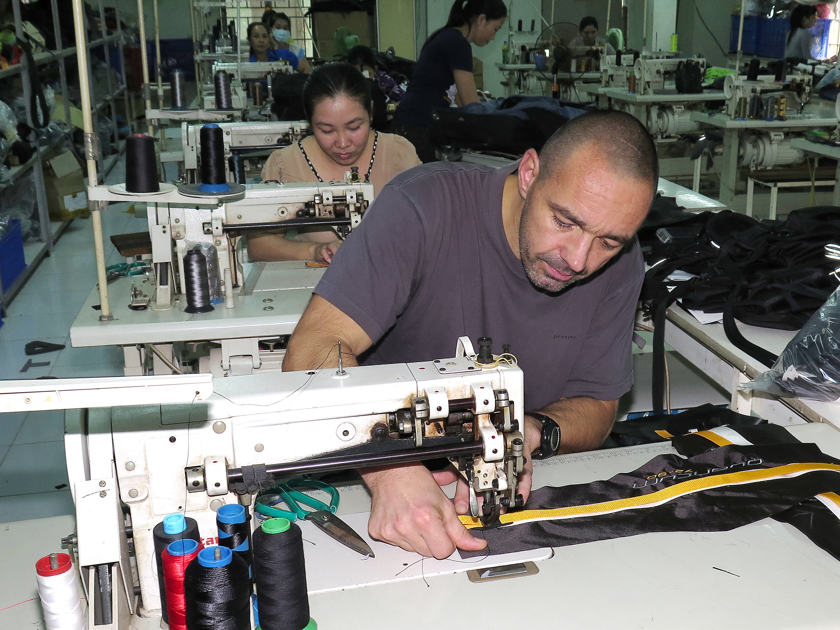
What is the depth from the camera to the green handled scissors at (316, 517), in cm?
141.8
